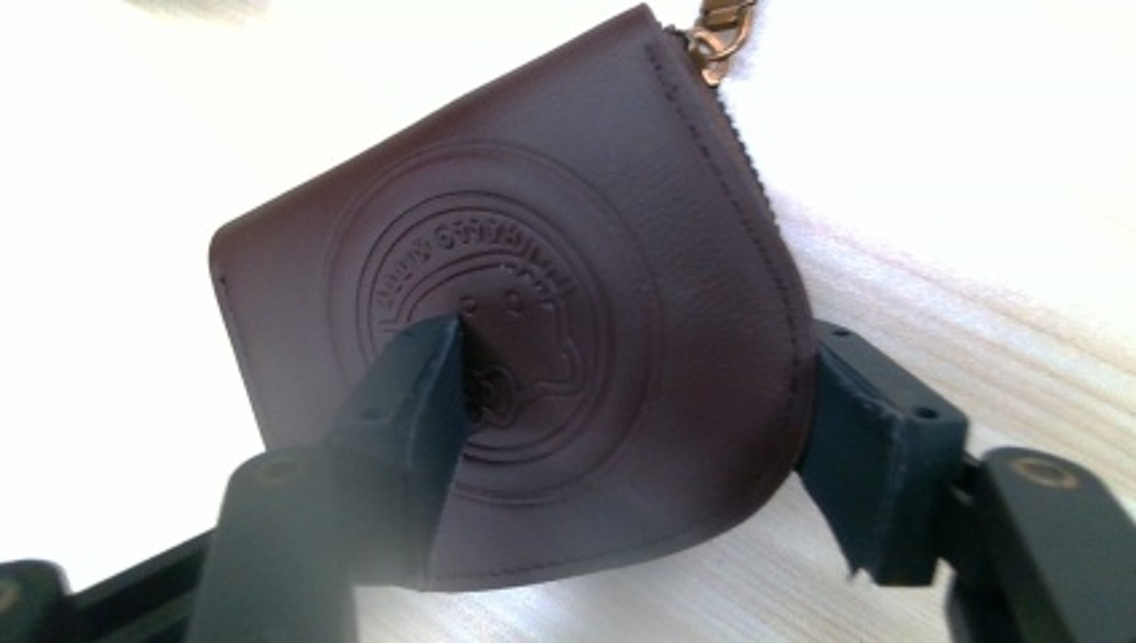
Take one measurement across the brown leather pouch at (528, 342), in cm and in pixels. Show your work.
Physical size ≈ 8.6 cm
Edges: (415, 125), (641, 557)
Size in the image = sqrt((641 - 415)^2 + (557 - 125)^2) = 488 px
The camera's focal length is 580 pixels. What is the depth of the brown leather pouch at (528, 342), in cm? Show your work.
Depth = focal length * physical size / size in the image = 580 * 8.6 / 488 = 10.2 cm
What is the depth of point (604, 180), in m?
0.09
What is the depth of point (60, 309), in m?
0.16
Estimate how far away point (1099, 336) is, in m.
0.10
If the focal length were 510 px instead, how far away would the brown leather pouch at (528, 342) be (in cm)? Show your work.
Depth = focal length * physical size / size in the image = 510 * 8.6 / 488 = 9.0 cm
